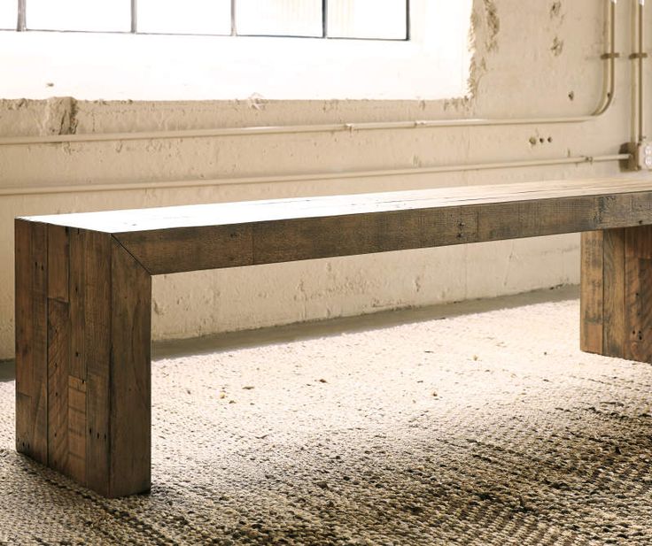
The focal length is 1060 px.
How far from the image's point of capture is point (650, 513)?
1.86 metres

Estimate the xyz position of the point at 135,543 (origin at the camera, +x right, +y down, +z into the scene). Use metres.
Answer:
(-0.31, 0.45, 1.74)

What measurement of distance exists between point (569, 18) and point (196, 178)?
5.96ft

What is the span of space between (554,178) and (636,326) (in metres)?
1.44

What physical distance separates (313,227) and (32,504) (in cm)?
74

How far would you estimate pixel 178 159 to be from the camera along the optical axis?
138 inches

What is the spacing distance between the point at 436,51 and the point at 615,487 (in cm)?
262

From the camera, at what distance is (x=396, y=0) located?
14.2ft

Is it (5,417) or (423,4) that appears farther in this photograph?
(423,4)

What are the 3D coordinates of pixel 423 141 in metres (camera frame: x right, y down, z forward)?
(0.37, -0.50, 4.04)

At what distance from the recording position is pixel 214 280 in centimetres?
361

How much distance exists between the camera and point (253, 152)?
3.65 metres

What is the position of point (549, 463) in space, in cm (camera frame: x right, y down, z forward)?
(45, 39, 215)

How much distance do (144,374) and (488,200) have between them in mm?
920

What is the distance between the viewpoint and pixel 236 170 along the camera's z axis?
3.63 meters

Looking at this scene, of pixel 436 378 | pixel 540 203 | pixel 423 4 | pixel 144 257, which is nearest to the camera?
pixel 144 257

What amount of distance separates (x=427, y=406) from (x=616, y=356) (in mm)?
803

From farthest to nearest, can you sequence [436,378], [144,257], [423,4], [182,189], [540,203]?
1. [423,4]
2. [182,189]
3. [436,378]
4. [540,203]
5. [144,257]

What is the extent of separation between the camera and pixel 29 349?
7.11ft

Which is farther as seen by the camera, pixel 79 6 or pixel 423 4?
pixel 423 4

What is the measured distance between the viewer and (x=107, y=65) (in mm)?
3533

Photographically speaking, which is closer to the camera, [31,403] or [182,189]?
[31,403]

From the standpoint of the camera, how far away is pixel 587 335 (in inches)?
126
